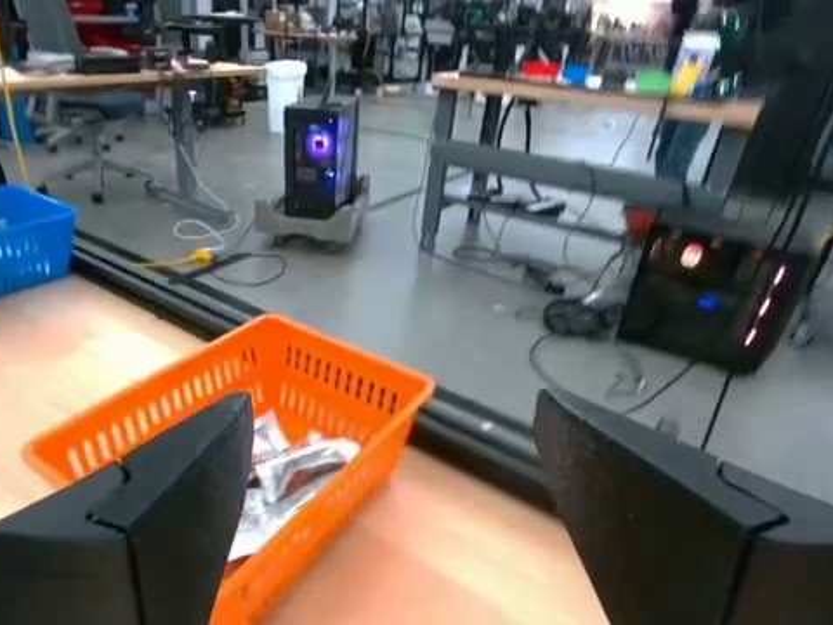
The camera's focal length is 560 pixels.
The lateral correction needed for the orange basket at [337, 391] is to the left.
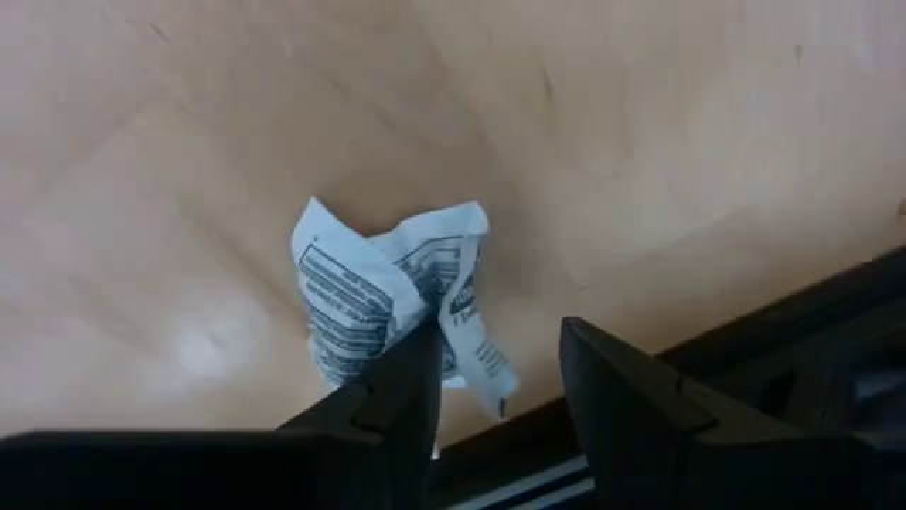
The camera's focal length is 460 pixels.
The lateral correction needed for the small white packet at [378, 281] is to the left.
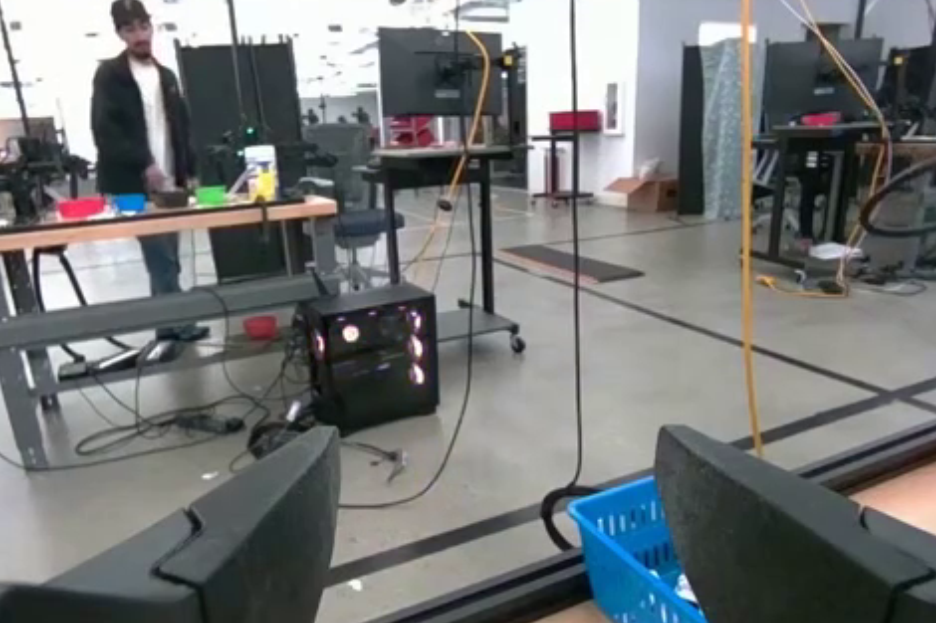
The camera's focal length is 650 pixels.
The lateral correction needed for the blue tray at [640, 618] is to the right.
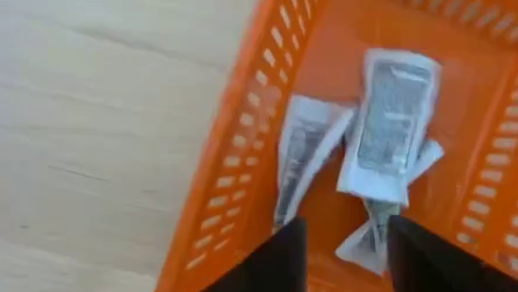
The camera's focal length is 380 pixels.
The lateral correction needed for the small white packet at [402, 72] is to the right.
